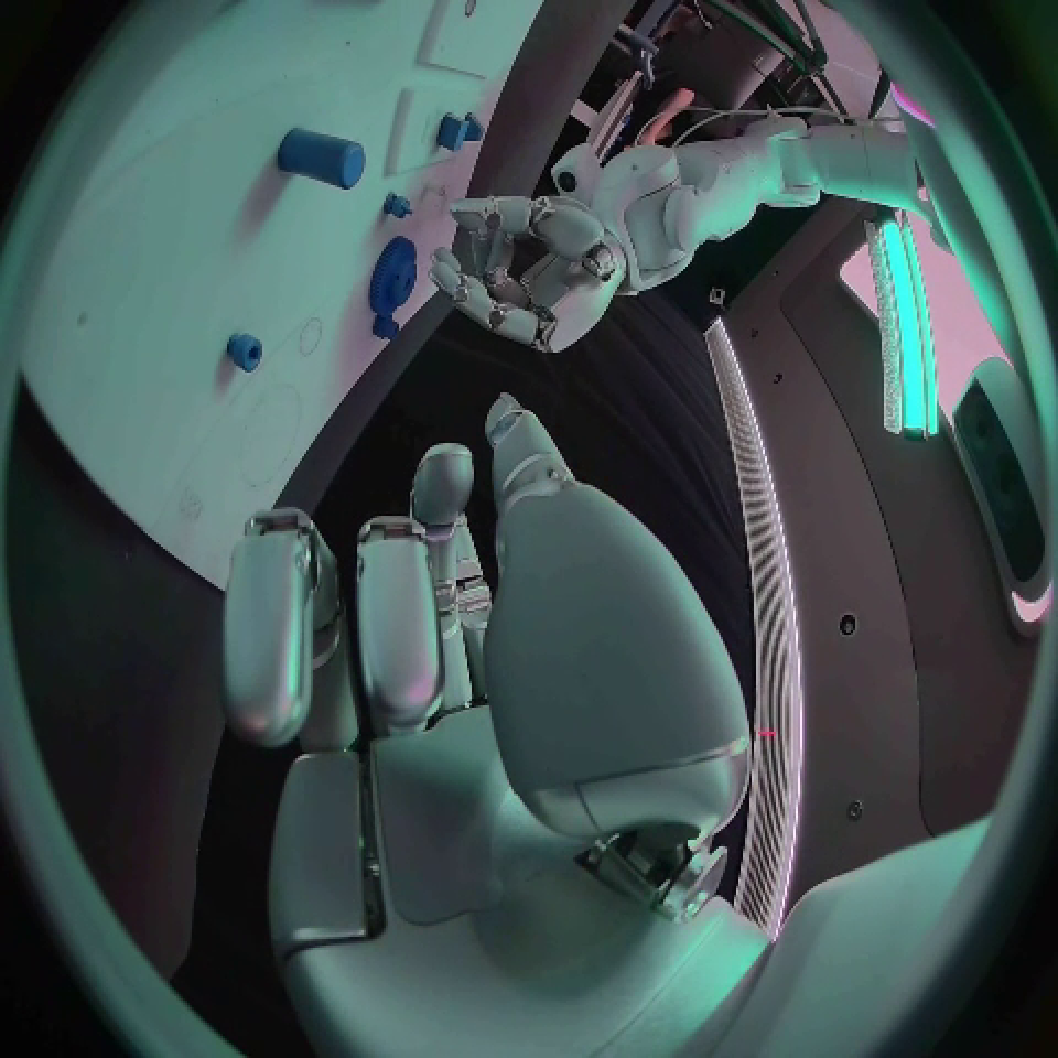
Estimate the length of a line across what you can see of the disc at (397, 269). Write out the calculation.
Real size ≈ 5.7 cm
Edge pixels: (379, 314), (409, 241)
Size in the image = √((409 − 379)² + (314 − 241)²) = 79 px
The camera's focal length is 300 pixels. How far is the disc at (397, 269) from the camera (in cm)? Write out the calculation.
Distance from the camera = focal length × real size / size in the image = 300 × 5.7 / 79 = 21.6 cm
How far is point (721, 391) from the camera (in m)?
1.990
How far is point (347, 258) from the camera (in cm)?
14.8
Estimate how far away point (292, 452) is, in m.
0.191
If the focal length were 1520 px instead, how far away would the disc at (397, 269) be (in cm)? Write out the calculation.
Distance from the camera = focal length × real size / size in the image = 1520 × 5.7 / 79 = 109.7 cm
